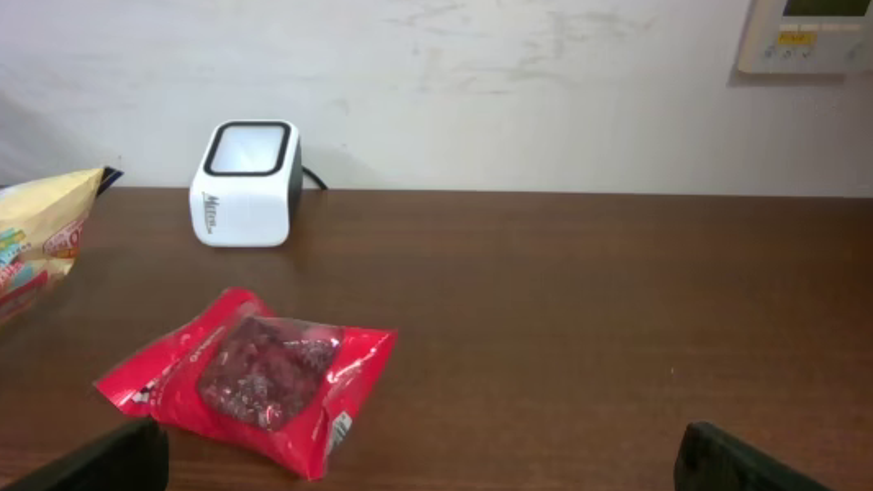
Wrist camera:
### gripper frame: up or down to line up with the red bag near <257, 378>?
down

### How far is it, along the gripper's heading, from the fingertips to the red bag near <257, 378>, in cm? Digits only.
16.3

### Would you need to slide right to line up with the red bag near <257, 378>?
No.

